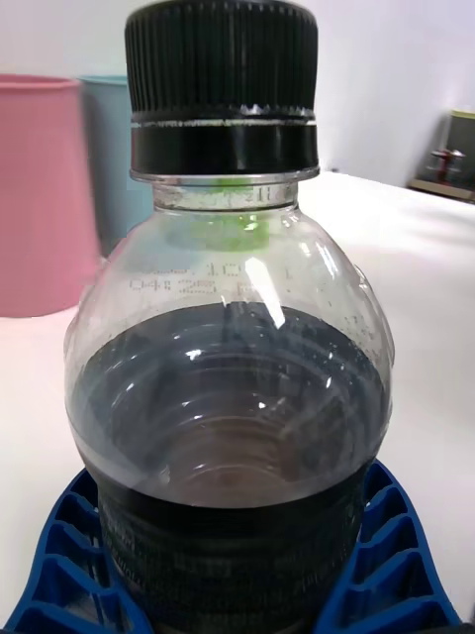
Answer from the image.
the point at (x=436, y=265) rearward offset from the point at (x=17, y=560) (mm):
353
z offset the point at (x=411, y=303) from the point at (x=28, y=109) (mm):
150
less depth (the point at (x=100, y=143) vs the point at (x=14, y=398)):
point at (x=14, y=398)
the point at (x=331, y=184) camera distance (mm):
934
